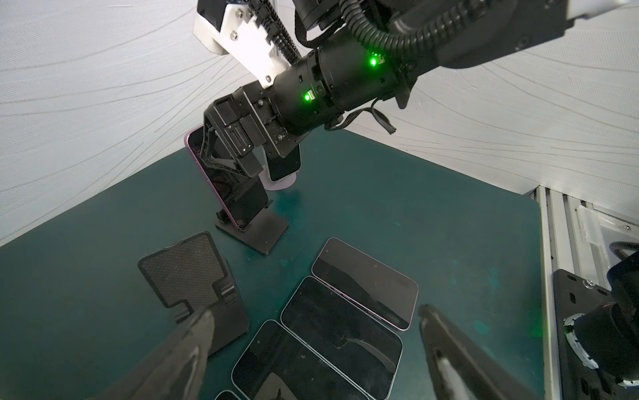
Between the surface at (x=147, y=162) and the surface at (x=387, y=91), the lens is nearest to the surface at (x=387, y=91).
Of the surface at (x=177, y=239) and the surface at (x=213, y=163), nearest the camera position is the surface at (x=213, y=163).
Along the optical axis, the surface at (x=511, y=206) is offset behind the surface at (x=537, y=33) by 32.2 centimeters.
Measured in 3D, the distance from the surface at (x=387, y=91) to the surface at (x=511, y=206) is 43.4 centimeters.
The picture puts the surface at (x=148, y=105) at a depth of 46.0 centimeters.
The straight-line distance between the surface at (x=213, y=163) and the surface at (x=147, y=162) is 38.0 centimeters.
